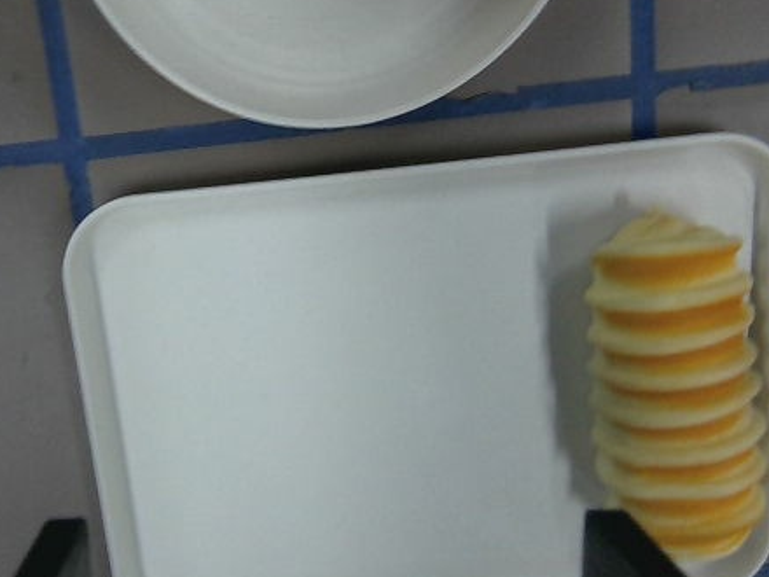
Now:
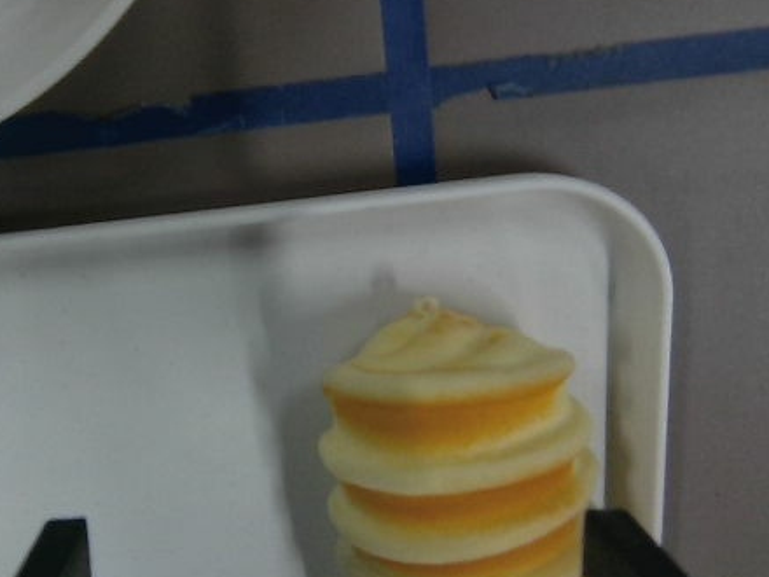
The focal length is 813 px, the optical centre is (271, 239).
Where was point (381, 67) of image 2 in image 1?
[628, 71]
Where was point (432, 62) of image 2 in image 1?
[657, 69]
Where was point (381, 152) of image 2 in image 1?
[624, 120]
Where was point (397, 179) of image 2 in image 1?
[633, 136]
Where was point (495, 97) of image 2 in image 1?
[692, 89]
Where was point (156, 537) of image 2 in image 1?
[464, 366]
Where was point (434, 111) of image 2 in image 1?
[656, 97]
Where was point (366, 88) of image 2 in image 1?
[618, 83]
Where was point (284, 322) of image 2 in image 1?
[558, 224]
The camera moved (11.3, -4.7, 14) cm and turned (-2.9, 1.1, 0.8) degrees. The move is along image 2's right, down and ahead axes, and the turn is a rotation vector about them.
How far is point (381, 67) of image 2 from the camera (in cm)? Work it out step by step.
Same point in image 1: (628, 71)
Lens distortion: small
Corrected for the turn = (628, 71) rotated by (2.9, -1.1, -0.8) degrees = (611, 24)
Parallax in x = 611 - 381 = 230 px
Pixels from centre = 611 - 271 = 340 px
Depth = (focal length * move right - pixels from centre * move ahead) / parallax = (813 * 11.3 - 340 * 14) / 230 = (9186.9 - 4760) / 230 = 4426.9 / 230 = 19.2 cm
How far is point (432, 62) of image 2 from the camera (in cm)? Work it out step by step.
Same point in image 1: (657, 69)
Lens distortion: small
Corrected for the turn = (657, 69) rotated by (2.9, -1.1, -0.8) degrees = (640, 22)
Parallax in x = 640 - 432 = 208 px
Pixels from centre = 640 - 271 = 369 px
Depth = (focal length * move right - pixels from centre * move ahead) / parallax = (813 * 11.3 - 369 * 14) / 208 = (9186.9 - 5166) / 208 = 4020.9 / 208 = 19.3 cm
